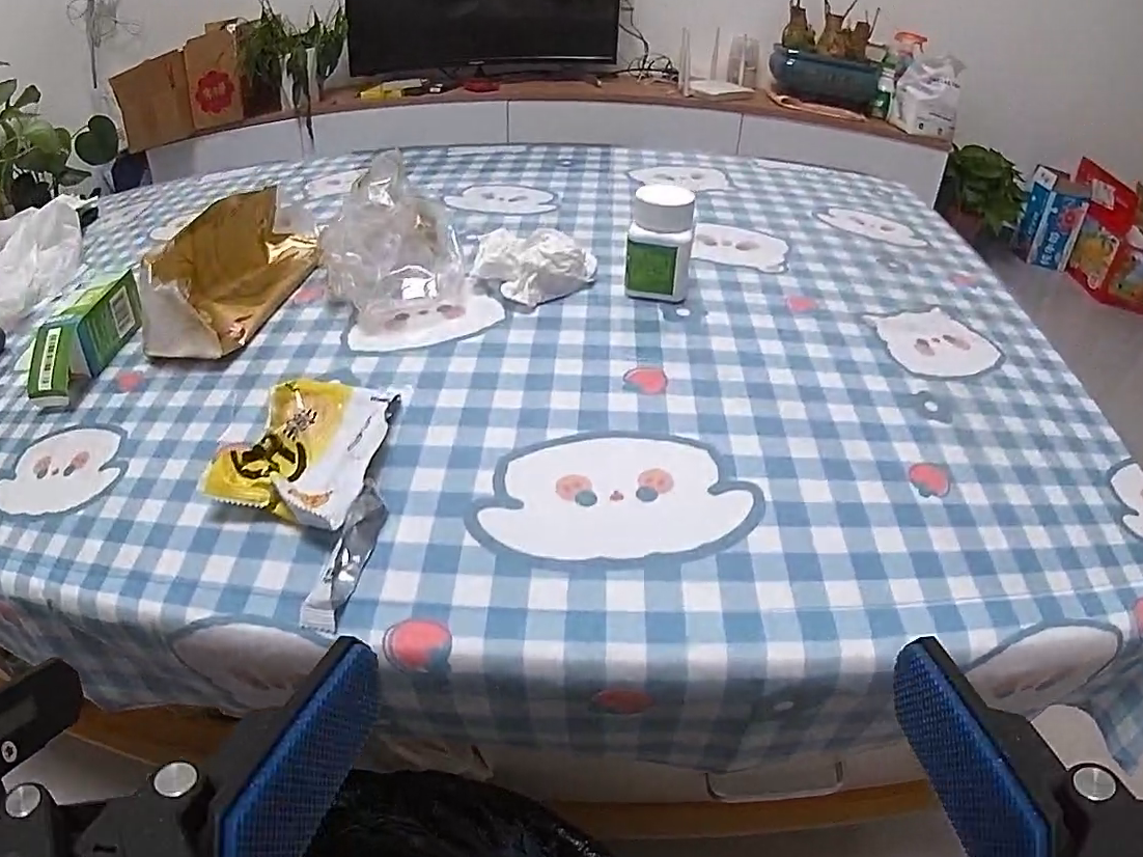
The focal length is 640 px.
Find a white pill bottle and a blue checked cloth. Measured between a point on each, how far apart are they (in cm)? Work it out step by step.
White pill bottle: pixel (665, 212), depth ~ 36.4 cm
Blue checked cloth: pixel (670, 530), depth ~ 27.1 cm
Offset in the image plane ~ 18.1 cm
Depth offset = 36.4 - 27.1 = 9.3 cm
Distance = sqrt(offset in the image plane**2 + depth offset**2) = sqrt(18.1**2 + 9.3**2) = 20.3 cm
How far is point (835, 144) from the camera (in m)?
1.428
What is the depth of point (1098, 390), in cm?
127.6
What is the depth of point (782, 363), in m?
0.366
